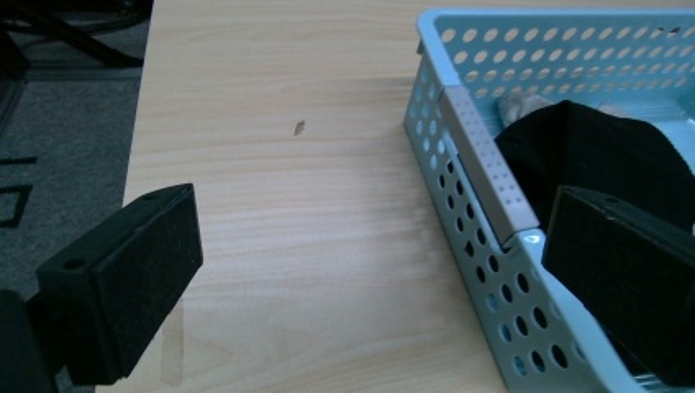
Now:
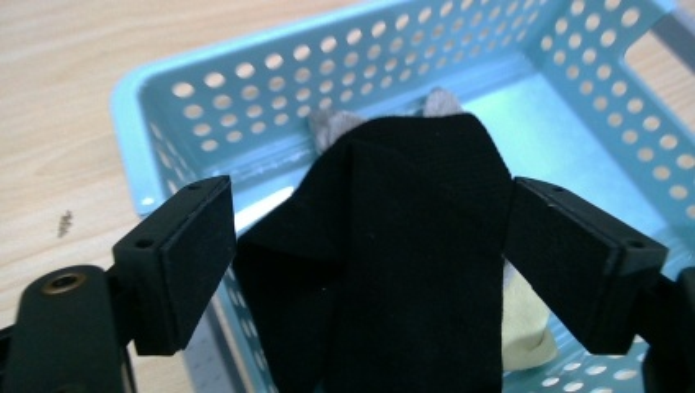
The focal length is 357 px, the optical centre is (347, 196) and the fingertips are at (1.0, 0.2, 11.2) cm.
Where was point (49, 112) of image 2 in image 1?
[295, 56]
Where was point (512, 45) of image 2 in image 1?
[668, 89]
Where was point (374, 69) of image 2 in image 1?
[563, 72]
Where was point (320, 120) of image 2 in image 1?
[514, 99]
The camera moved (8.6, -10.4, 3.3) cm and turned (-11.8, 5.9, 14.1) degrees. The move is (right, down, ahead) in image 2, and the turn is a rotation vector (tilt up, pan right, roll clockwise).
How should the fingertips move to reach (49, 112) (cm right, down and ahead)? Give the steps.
Match in image 1: (295, 56)
Lens distortion: small
With the camera's turn undone = (295, 56) rotated by (11.8, -5.9, -14.1) degrees = (202, -17)
Disparity in x = 202 - 49 = 153 px
Pixels from centre = 202 - 347 = -145 px
Depth = (focal length × move right - pixels from centre × move ahead) / disparity = (357 × 8.6 - (-145) × 3.3) / 153 = (3070.2 - (-478.5)) / 153 = 3548.7 / 153 = 23.2 cm
Right of the camera ≈ -19.6 cm
Down from the camera ≈ -5.6 cm
Offset = (right, down, depth) - fingertips = (-19.6, -5.6, 23.2) - (1.0, 0.2, 11.2) = (-20.6, -5.8, 12.0) cm
Between the fingers? no
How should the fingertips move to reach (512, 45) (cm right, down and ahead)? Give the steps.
Match in image 1: (668, 89)
Lens distortion: small
With the camera's turn undone = (668, 89) rotated by (11.8, -5.9, -14.1) degrees = (592, -60)
Disparity in y = -60 - 45 = -105 px
Pixels from centre = -60 - 196 = -256 px
Depth = (focal length × move down - pixels from centre × move ahead) / disparity = (357 × (-10.4) - (-256) × 3.3) / (-105) = (-3712.8 - (-844.8)) / (-105) = -2868 / (-105) = 27.3 cm
Right of the camera ≈ 12.7 cm
Down from the camera ≈ -11.7 cm
Offset = (right, down, depth) - fingertips = (12.7, -11.7, 27.3) - (1.0, 0.2, 11.2) = (11.7, -11.9, 16.1) cm
Between the fingers? no
